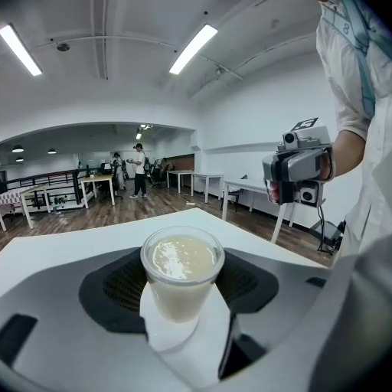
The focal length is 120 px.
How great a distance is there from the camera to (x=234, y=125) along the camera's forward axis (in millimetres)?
2360

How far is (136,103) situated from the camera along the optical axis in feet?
6.978

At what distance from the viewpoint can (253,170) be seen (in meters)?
2.322

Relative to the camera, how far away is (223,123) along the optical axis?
2.559 m

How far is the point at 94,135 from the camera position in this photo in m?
3.977

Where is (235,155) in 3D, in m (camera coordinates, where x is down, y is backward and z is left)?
(-0.953, -2.597, -0.936)

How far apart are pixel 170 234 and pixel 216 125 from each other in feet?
10.835

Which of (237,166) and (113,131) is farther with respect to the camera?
(113,131)

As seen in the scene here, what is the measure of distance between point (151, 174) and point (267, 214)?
4.398 m

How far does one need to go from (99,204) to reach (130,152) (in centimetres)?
398.0

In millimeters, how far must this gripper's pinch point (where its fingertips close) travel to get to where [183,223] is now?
366

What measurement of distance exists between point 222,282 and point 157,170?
501.6 centimetres

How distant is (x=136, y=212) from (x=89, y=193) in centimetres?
218.7

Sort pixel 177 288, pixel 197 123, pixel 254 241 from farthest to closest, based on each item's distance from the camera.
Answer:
pixel 197 123 → pixel 254 241 → pixel 177 288

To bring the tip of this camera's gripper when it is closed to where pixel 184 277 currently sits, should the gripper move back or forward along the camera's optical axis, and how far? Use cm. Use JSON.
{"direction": "back", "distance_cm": 4.5}

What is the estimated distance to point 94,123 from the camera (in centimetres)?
178.4

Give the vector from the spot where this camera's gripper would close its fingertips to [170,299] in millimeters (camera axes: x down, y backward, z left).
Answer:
(26, 42, 11)

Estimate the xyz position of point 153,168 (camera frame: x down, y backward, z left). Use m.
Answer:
(-1.231, -4.737, 1.839)

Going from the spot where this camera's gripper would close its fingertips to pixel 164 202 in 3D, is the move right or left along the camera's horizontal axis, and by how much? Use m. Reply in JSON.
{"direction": "left", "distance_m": 0.795}

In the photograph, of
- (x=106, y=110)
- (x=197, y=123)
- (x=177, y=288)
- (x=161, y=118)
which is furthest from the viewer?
(x=197, y=123)

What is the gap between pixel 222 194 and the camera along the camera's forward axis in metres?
3.187

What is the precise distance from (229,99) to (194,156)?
6.688ft

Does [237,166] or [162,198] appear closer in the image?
[237,166]

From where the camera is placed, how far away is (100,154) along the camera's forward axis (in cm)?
443.4

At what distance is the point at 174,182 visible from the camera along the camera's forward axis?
4822 mm

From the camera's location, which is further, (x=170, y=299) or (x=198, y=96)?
(x=198, y=96)

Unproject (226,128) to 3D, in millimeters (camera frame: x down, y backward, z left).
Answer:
(-1618, -2534, -756)
